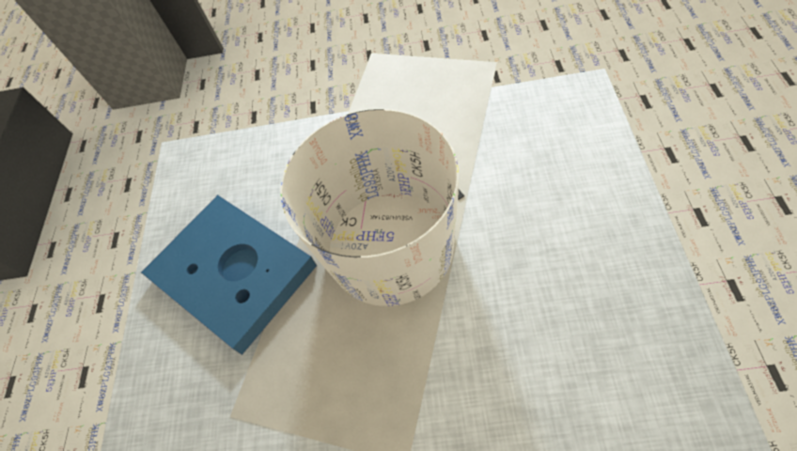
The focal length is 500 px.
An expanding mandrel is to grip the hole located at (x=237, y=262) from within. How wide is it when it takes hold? Roughly 5.1 cm
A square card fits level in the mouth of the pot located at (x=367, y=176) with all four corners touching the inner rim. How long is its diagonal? Roughly 17.5 cm
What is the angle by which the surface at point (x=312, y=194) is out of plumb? Roughly 4 degrees
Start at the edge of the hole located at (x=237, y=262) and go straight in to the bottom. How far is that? Roughly 1.5 cm
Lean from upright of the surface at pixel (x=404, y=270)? Roughly 4 degrees
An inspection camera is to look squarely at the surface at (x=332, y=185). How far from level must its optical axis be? Roughly 4 degrees
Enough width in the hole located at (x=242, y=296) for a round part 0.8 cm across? Yes
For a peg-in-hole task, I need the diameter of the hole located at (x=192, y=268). Roughly 1.5 cm
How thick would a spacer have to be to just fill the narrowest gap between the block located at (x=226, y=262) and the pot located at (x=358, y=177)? Roughly 1.4 cm
